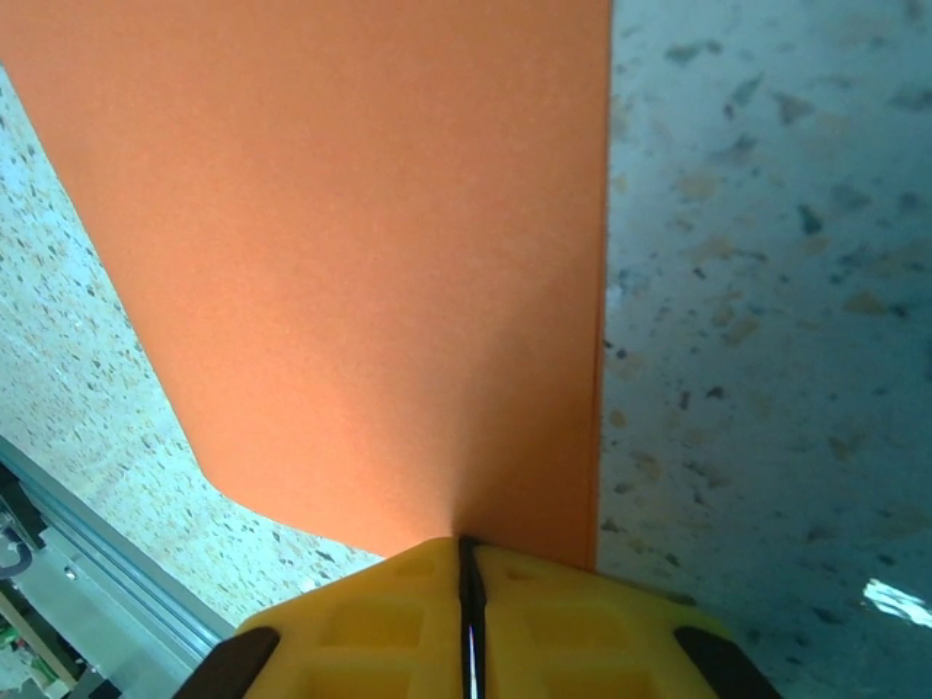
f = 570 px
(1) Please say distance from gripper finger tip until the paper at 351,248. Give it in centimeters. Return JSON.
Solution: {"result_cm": 5.5}
